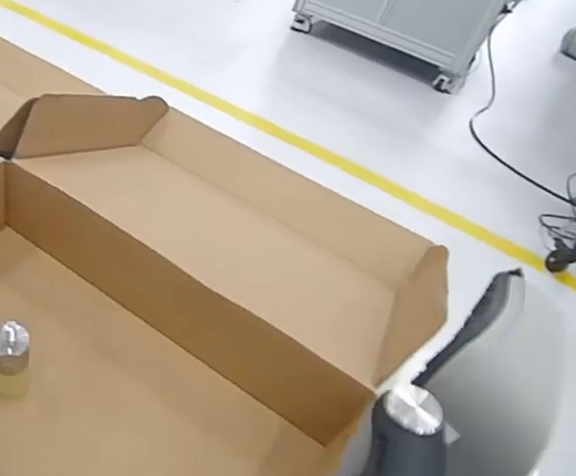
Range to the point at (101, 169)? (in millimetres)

Approximately 446 mm

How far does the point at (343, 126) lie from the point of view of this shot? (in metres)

Approximately 2.051 m

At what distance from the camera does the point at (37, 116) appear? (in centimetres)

Approximately 39.3 cm

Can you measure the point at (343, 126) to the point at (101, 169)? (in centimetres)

Approximately 167.9 cm

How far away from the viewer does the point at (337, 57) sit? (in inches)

Approximately 100.8 in

